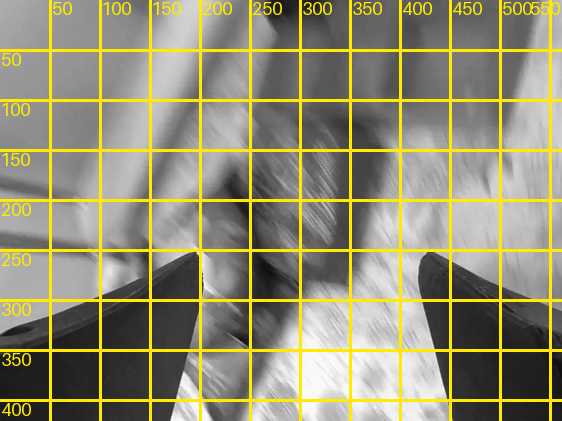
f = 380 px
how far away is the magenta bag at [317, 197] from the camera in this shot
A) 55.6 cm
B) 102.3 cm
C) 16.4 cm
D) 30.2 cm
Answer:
D
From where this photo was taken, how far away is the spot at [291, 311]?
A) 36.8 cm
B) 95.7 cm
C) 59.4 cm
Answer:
A
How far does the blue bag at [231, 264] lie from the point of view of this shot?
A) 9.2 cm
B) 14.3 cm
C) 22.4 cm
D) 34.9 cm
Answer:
D
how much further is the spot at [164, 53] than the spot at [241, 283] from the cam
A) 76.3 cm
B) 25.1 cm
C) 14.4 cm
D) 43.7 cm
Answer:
B
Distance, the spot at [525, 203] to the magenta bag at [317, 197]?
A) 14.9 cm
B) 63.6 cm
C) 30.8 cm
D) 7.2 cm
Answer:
A
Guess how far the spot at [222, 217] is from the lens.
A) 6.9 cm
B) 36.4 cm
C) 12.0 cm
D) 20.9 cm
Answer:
B
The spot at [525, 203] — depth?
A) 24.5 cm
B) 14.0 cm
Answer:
A
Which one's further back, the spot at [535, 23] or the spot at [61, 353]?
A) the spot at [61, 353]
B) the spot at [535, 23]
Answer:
B
